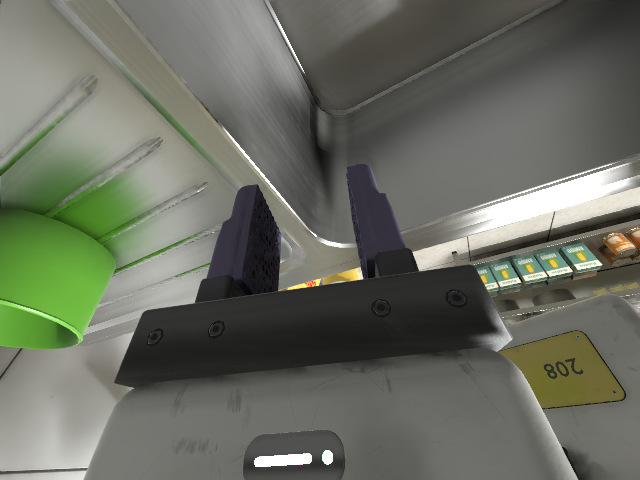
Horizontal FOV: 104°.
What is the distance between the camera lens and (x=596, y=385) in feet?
0.879

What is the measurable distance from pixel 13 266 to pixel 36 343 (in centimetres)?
13.1

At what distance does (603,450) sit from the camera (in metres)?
0.251

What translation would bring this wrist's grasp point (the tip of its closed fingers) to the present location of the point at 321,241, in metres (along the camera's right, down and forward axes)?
(0.007, 0.020, 0.138)

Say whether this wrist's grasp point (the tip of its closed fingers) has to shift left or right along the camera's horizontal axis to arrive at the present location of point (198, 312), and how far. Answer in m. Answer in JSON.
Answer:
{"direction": "left", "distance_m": 0.029}

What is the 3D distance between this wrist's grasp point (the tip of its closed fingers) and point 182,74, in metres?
0.116

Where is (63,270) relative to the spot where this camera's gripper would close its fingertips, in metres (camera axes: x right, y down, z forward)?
(-0.233, 0.047, 0.104)

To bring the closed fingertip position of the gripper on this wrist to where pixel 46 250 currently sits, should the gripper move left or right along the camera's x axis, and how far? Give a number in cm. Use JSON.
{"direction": "left", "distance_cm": 24.3}

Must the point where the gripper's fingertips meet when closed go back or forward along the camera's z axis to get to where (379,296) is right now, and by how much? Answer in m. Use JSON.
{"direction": "back", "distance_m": 0.066}

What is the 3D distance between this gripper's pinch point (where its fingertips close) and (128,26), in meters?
0.133

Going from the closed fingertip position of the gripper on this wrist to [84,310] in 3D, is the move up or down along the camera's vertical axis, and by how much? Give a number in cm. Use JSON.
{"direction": "down", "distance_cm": 8.8}

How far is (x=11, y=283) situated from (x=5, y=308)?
0.134 meters

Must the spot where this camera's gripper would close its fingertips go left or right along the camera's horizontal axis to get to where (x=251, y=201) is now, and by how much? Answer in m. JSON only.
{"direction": "left", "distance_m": 0.025}

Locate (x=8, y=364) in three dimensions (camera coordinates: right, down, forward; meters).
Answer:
(-0.652, 0.261, 0.527)

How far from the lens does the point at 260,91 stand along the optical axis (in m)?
0.245

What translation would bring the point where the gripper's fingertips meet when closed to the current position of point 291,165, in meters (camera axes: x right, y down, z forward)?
(-0.024, -0.059, 0.132)

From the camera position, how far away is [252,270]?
3.68 inches

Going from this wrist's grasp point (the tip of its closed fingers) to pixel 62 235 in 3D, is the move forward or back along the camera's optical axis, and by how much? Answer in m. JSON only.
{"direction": "forward", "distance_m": 0.114}

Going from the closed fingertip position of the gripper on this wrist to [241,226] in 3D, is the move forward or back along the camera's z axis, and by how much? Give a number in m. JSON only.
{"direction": "back", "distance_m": 0.030}

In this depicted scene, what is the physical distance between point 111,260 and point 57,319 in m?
0.084
